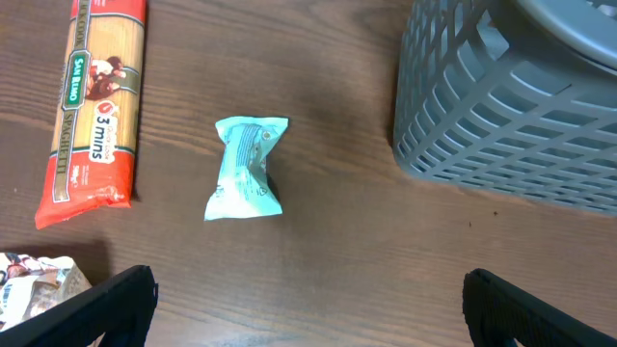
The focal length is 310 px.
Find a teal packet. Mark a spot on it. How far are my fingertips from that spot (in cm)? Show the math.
Where the fingertips would meet: pixel (307, 284), depth ≈ 9.5 cm
Teal packet: pixel (243, 199), depth ≈ 32.3 cm
Forward = object depth - fingertip depth = 32.3 - 9.5 = 22.8 cm
Right of the fingertips ≈ -6.8 cm
Down from the fingertips ≈ -0.8 cm
Total distance = √(forward² + right² + down²) = √(22.8² + (-6.8)² + (-0.8)²) = 23.8 cm
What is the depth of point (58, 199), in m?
0.32
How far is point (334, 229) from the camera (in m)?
0.36
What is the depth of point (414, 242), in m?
0.37
